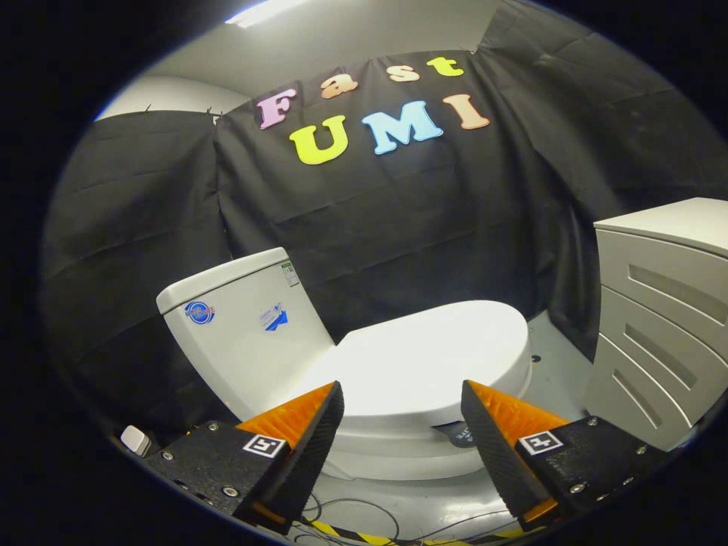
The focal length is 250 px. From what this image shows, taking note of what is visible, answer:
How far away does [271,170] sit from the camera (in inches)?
45.90

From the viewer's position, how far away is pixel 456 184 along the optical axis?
3.356 ft

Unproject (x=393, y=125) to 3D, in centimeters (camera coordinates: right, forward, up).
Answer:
(11.3, 104.6, 86.2)

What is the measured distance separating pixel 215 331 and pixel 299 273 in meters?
0.84

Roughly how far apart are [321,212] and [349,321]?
62.0cm

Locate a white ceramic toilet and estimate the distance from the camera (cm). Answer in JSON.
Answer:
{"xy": [368, 424], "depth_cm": 23.0}

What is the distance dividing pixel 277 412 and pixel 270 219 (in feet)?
4.01

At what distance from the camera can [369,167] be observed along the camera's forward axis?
109.8 centimetres

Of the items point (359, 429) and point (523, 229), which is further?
point (523, 229)

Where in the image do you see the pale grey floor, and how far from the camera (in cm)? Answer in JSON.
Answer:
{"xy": [558, 364], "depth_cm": 67.0}

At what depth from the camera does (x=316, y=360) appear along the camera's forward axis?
50.2 centimetres

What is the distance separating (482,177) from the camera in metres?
0.99

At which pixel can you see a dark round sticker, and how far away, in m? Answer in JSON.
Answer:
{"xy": [461, 434], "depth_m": 0.174}

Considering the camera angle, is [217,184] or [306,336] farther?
[217,184]

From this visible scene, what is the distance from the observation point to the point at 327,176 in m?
1.14

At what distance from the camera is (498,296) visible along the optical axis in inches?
41.09

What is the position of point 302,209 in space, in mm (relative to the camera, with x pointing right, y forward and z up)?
(-312, 1166, 355)

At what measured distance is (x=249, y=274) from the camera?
462mm

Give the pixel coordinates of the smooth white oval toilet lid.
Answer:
(429, 360)

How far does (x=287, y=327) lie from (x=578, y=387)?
2.997 feet

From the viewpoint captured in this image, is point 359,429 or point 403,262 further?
point 403,262

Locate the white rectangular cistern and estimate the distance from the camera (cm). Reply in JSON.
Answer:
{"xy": [239, 330], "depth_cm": 39.1}
